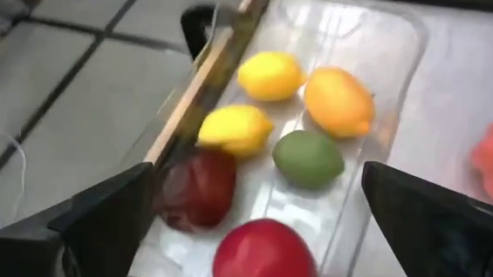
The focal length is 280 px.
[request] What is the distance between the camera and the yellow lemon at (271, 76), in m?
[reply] 0.279
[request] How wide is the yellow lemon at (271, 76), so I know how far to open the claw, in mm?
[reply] 60
